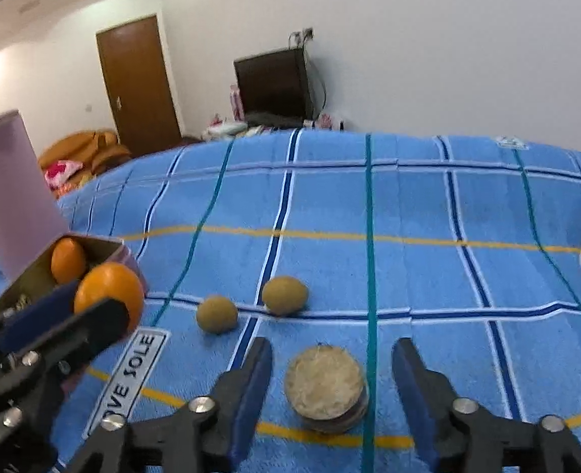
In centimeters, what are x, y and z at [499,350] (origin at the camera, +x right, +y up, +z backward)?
(11.5, -6.2, -13.5)

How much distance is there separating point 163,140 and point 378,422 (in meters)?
4.56

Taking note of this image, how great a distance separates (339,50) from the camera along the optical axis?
4.625 feet

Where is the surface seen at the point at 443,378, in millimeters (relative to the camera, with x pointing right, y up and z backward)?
(46, -42, -78)

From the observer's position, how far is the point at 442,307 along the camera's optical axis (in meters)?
0.17

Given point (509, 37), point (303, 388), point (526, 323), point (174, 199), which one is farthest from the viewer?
point (509, 37)

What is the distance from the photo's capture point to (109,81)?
10.592 feet

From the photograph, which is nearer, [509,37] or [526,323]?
[526,323]

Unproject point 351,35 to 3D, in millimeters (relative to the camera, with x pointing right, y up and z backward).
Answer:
(266, 1020, -1302)

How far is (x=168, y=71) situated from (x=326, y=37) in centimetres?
317.9

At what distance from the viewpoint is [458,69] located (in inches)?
38.19

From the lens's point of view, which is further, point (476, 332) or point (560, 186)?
point (560, 186)

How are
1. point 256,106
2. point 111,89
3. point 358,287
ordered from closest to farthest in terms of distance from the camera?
point 358,287
point 256,106
point 111,89

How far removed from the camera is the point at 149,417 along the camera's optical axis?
0.473 feet

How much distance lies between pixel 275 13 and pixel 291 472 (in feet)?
7.15

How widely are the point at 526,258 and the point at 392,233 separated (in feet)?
0.38

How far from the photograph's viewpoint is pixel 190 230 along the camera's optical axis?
29.1cm

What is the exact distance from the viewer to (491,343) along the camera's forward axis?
14.1 centimetres

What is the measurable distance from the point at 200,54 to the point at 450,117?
267.4 centimetres

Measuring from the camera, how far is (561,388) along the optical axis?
0.10 m

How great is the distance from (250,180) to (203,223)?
0.211ft

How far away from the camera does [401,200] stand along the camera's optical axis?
10.21 inches

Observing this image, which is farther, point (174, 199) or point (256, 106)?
point (256, 106)
